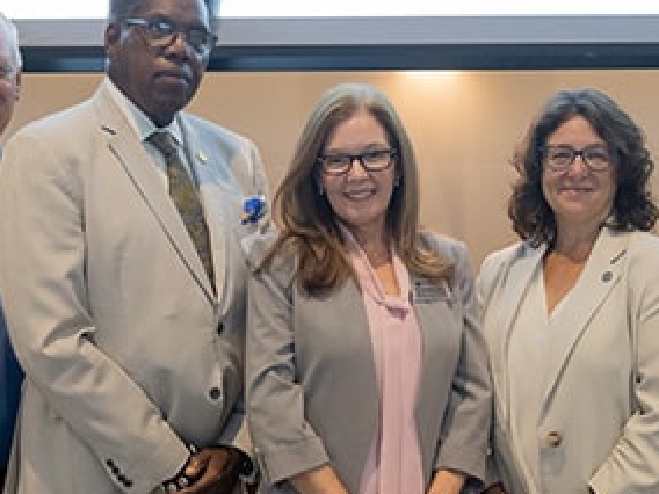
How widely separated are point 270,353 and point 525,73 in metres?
1.49

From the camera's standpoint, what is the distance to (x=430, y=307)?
1833 mm

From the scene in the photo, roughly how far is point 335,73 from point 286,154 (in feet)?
0.94

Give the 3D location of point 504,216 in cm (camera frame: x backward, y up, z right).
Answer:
(-299, 9, 54)

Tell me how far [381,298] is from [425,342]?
115 mm

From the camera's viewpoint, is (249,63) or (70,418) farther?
(249,63)

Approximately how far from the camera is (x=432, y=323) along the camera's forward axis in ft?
5.96

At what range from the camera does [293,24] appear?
2.81m

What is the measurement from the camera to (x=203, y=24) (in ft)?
6.32

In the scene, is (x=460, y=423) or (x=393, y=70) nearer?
(x=460, y=423)

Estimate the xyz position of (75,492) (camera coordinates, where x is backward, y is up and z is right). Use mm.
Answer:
(-1886, -459, -475)

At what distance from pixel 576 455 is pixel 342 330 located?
497mm

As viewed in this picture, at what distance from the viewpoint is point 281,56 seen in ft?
9.21

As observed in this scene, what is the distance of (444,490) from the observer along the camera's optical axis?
71.9 inches

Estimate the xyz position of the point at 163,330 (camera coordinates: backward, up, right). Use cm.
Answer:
(-187, -15, -31)

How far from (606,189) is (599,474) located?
532 millimetres

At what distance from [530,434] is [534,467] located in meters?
0.06

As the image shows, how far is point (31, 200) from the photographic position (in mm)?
1860

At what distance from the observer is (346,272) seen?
1.82 metres

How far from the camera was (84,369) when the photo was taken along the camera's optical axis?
1805mm
